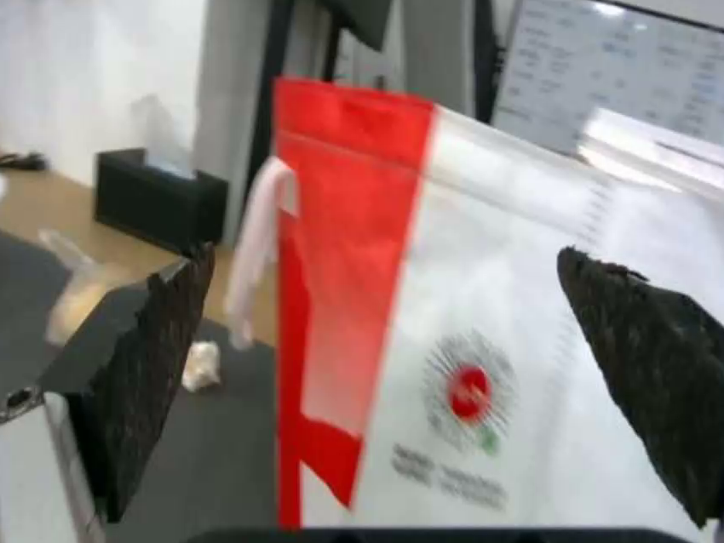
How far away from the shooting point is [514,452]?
205 mm

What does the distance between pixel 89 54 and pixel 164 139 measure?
25.5cm

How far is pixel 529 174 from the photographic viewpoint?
18.5 cm

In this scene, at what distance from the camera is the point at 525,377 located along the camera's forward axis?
19.9 cm

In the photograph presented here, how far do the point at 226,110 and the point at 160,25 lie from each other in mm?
174

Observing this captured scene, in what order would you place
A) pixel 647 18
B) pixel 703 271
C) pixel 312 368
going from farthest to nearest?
pixel 647 18 → pixel 312 368 → pixel 703 271

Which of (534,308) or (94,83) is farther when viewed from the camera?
(94,83)

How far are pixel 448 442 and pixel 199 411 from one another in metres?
0.323

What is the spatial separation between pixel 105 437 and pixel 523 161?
172 mm

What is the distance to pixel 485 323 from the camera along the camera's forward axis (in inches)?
7.77

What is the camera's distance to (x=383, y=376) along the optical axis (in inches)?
8.18

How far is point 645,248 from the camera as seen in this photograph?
7.22 inches

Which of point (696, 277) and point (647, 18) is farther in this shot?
point (647, 18)

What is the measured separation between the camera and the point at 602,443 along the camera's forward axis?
201mm

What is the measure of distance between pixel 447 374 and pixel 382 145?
88 millimetres

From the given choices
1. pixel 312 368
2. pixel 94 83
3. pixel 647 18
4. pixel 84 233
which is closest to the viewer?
pixel 312 368

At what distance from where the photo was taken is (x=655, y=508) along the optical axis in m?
0.206

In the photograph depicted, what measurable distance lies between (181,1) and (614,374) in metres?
0.853

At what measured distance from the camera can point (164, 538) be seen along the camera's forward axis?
32.5 centimetres

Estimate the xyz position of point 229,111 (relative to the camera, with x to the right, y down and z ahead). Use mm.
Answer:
(-291, -263, 899)

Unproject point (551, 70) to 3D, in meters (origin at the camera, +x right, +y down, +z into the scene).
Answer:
(1.157, -0.924, 2.534)

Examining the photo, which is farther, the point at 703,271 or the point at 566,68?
the point at 566,68

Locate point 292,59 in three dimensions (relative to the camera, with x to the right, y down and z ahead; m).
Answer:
(-0.156, -0.358, 0.920)
